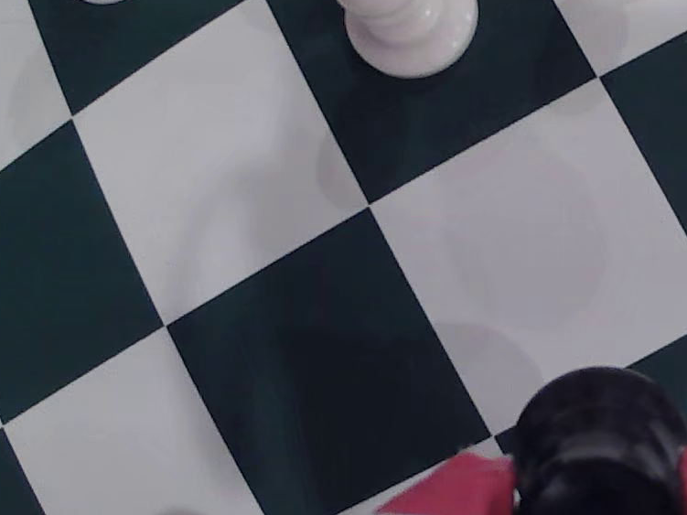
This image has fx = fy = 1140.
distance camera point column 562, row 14 6.0 inches
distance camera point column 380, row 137 6.3 inches
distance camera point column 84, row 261 6.7 inches
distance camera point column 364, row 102 6.3 inches
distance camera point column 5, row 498 6.9 inches
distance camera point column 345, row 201 6.3 inches
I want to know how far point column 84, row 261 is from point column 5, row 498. 1.7 inches
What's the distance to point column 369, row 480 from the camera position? 6.3 inches
